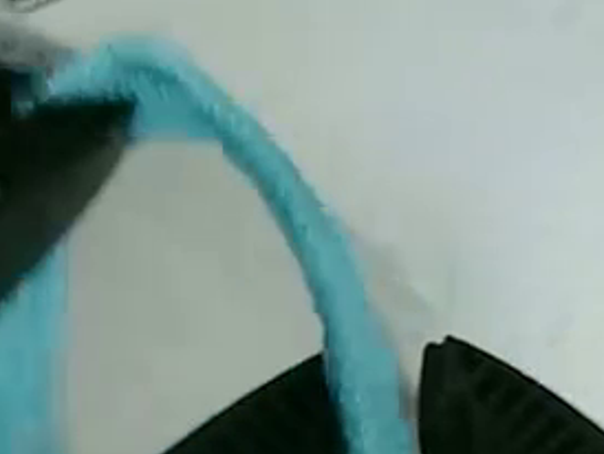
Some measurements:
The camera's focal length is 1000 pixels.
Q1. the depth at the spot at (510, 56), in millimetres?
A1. 501 millimetres

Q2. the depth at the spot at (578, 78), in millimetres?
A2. 482 millimetres

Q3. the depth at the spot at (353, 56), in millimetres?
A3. 519 millimetres

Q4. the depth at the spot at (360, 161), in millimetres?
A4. 467 millimetres

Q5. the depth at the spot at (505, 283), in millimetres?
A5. 407 millimetres

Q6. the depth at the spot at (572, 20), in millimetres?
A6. 511 millimetres

